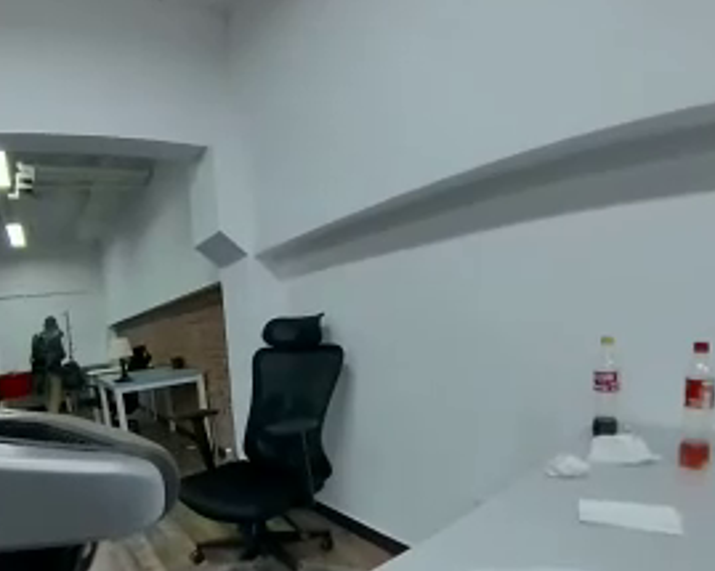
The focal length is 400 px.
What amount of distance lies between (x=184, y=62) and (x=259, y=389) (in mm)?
1941

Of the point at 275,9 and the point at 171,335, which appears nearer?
the point at 275,9

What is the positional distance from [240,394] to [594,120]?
2.187m

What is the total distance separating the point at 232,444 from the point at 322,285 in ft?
5.301

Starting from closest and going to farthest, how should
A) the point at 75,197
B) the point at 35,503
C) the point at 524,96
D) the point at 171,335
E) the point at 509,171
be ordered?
the point at 35,503
the point at 524,96
the point at 509,171
the point at 171,335
the point at 75,197

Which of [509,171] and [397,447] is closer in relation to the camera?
[509,171]

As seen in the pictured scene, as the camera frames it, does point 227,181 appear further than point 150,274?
No

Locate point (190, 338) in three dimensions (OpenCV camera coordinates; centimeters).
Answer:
(-151.6, 45.6, 344.5)

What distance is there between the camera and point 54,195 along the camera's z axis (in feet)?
14.520

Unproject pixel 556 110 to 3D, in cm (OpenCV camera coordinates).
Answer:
(53.8, -47.6, 106.8)

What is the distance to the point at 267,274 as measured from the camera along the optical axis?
7.432 feet

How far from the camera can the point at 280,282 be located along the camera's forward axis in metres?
2.286

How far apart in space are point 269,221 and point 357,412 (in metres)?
1.063

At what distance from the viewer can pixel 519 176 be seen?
51.49 inches

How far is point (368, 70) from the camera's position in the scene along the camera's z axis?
1.563 metres

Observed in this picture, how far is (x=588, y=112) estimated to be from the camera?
1.006 meters

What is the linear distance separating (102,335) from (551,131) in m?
6.387

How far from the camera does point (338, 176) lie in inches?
66.75

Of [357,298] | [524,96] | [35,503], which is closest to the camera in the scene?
[35,503]

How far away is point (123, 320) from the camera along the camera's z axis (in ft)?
16.670

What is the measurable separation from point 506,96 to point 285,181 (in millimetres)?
1119

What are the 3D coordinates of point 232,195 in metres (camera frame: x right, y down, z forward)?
(-0.673, -0.519, 2.192)

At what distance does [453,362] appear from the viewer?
1.480 m
